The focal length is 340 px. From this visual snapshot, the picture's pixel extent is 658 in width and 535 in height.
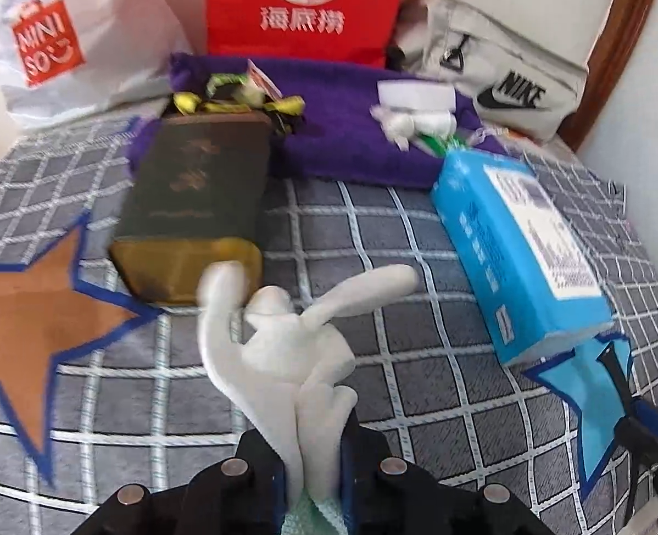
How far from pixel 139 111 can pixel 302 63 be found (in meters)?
0.198

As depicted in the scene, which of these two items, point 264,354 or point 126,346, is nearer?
point 264,354

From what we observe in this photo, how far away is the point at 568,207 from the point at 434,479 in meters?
0.418

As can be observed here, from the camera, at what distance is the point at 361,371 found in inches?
7.09

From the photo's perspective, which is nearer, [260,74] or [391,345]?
[391,345]

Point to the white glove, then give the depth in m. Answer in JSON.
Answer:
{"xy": [300, 369], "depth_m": 0.101}

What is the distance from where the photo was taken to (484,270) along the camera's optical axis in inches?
8.39

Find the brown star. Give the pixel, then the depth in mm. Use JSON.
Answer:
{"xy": [37, 329], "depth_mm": 154}

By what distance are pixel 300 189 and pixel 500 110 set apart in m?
0.361

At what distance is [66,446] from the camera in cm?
12.0

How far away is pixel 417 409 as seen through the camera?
0.561ft

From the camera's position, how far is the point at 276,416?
0.270 ft

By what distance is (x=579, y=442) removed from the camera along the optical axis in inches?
6.67

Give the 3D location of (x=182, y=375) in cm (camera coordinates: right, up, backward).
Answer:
(-7.7, -5.6, -16.0)

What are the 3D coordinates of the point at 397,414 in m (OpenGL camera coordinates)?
(0.038, -0.078, -0.168)

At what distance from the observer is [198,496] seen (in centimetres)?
5.8

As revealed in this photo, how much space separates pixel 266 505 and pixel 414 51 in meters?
0.496

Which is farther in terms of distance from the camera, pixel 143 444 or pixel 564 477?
pixel 564 477

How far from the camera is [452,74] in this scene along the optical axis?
15.13 inches
